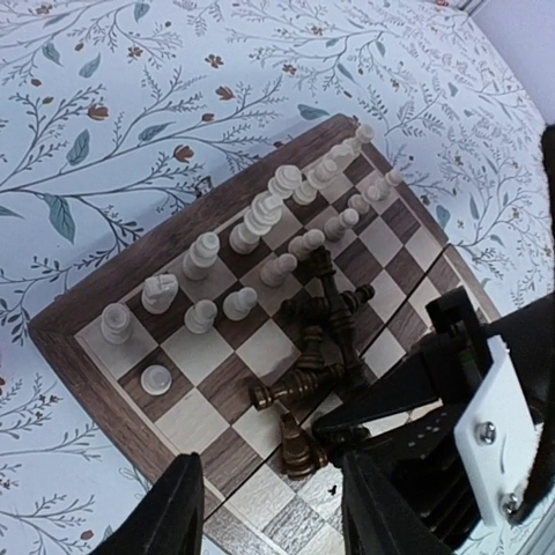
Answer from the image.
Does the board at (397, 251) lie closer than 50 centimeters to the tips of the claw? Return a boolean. true
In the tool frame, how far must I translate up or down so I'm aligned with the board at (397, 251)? down 2.2 centimeters
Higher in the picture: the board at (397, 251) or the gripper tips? the board at (397, 251)
